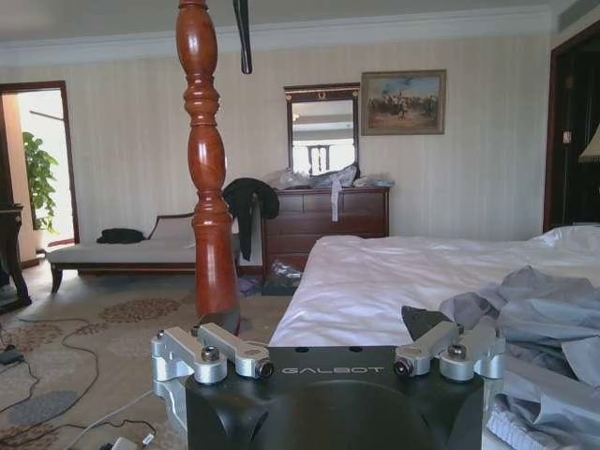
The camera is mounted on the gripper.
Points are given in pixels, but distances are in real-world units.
Operator: How far is point column 138, row 240 located from point column 127, row 297?
Robot: Roughly 0.86 m
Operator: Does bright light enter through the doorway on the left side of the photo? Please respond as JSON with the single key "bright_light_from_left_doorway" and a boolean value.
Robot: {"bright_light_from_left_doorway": true}
Operator: I'm trying to figure out if the spot at column 207, row 187 or the bed at column 376, row 282 is closer to the camera. Which?
Robot: The spot at column 207, row 187
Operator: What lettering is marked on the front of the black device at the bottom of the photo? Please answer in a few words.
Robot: The word "GALBOT"
Operator: Now find how far the spot at column 207, row 187 is from the bed at column 376, row 282.
Robot: Roughly 0.51 m
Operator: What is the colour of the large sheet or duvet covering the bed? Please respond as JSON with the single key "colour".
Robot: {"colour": "white"}
